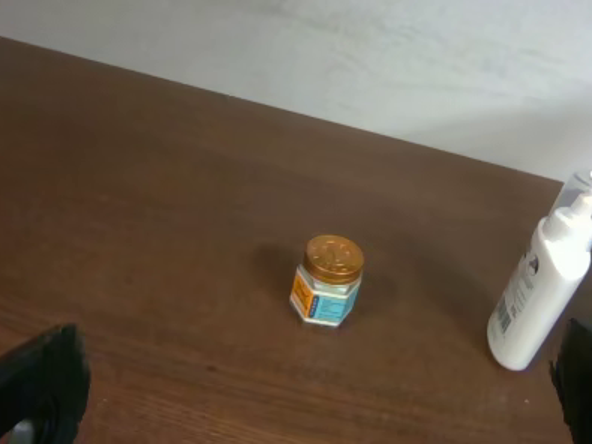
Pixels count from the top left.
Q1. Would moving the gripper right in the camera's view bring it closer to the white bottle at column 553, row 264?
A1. yes

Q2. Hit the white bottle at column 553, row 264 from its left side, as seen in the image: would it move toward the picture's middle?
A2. no

